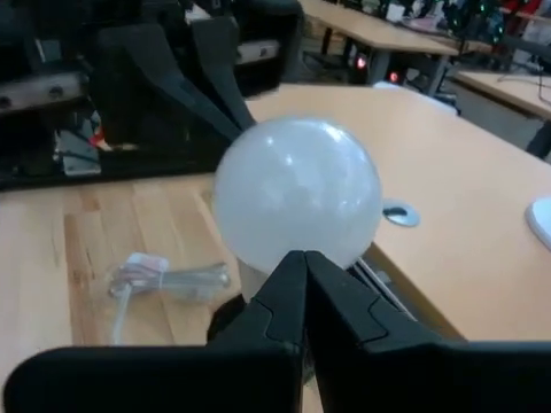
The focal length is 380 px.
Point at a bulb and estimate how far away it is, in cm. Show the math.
Position in the image: (297, 182)
Edge pixels: (214, 200), (379, 188)
Size in the image = √((379 - 214)² + (200 - 188)²) = 165 px
Real size ≈ 6.2 cm
Depth = focal length × real size / size in the image = 380 × 6.2 / 165 = 14.3 cm
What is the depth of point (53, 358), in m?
0.03
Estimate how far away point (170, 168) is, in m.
0.61
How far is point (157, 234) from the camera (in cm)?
49.6
